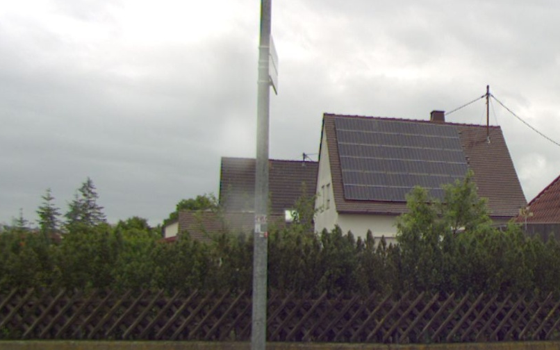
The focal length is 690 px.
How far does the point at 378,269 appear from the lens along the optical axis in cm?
811

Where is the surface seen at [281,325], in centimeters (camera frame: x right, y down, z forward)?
(2, 164, 782)

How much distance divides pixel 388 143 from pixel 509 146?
645cm

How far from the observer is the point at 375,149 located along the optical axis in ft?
107

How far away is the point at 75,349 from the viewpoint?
26.7 feet

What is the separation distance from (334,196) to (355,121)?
14.6 ft

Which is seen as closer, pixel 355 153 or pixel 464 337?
pixel 464 337

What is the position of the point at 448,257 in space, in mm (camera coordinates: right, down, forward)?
(1989, 919, 7945)

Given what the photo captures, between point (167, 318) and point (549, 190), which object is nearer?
point (167, 318)

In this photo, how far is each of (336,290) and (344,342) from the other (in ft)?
1.91

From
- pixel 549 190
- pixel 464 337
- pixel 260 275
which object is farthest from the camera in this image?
pixel 549 190

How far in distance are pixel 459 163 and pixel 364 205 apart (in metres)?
5.82

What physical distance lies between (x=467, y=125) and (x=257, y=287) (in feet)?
96.6

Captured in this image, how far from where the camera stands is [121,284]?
27.4ft

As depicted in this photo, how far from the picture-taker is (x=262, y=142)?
297 inches

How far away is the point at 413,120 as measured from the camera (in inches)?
1358

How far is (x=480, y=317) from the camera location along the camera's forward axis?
7772mm

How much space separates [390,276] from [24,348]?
421cm

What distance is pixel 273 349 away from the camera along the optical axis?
773 cm

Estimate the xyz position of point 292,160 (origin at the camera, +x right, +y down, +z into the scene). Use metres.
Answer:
(1.14, -1.15, 55.31)

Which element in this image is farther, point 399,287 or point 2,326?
point 2,326

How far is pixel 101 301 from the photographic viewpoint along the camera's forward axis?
823 cm

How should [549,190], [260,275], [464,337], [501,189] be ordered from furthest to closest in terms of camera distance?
1. [501,189]
2. [549,190]
3. [260,275]
4. [464,337]
